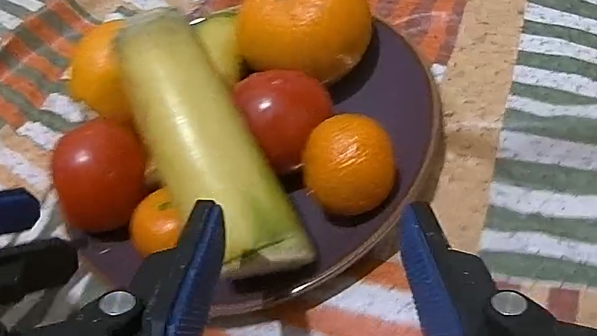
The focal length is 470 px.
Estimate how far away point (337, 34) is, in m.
0.21
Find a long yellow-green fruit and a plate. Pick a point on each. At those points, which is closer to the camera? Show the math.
Long yellow-green fruit: at (206, 154), depth ≈ 15.4 cm
Plate: at (391, 86), depth ≈ 21.8 cm
Comparison: 15.4 < 21.8
Closer to the camera: long yellow-green fruit
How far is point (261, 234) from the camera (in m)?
0.14
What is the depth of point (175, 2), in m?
0.32
